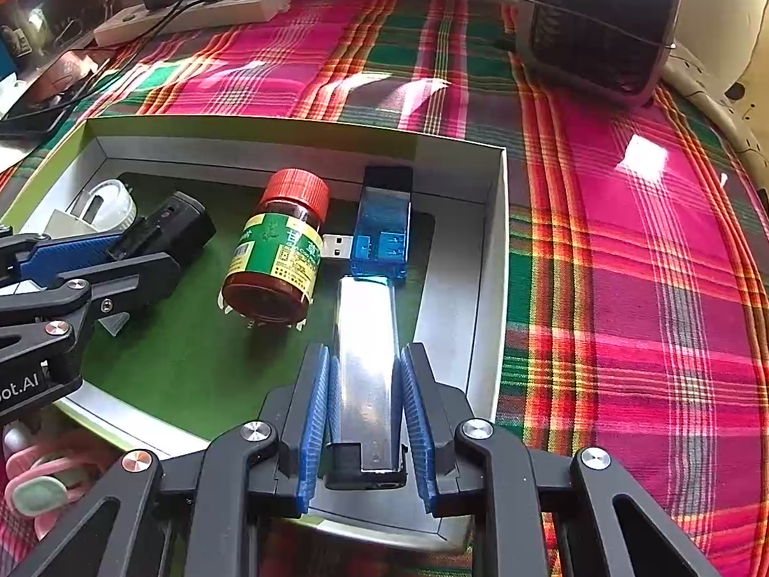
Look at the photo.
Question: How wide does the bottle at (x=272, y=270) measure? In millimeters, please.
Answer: 30 millimeters

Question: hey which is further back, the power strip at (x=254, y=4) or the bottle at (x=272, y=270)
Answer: The power strip

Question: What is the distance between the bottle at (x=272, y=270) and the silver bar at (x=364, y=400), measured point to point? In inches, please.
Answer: 2.0 inches

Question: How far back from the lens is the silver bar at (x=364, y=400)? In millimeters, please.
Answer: 111 millimeters

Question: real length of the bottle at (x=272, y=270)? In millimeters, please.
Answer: 62 millimeters

